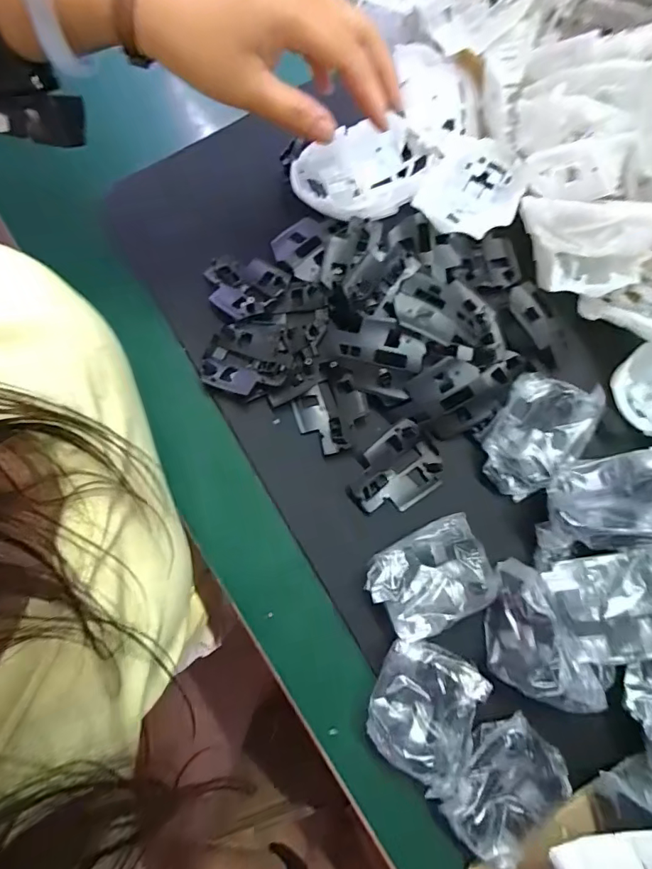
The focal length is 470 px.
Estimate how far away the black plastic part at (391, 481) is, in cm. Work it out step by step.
Edges: (358, 506), (442, 459)
True size ≈ 6.8 cm
Size in the image = sqrt((442 - 358)^2 + (506 - 459)^2) = 96 px
Depth = focal length * true size / size in the image = 470 * 6.8 / 96 = 33.3 cm
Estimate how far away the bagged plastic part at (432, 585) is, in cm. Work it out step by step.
Edges: (374, 604), (481, 543)
True size ≈ 7.8 cm
Size in the image = sqrt((481 - 374)^2 + (604 - 543)^2) = 123 px
Depth = focal length * true size / size in the image = 470 * 7.8 / 123 = 29.8 cm
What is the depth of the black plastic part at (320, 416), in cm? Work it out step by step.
Edges: (313, 386), (337, 455)
True size ≈ 5.3 cm
Size in the image = sqrt((337 - 313)^2 + (455 - 386)^2) = 73 px
Depth = focal length * true size / size in the image = 470 * 5.3 / 73 = 34.1 cm
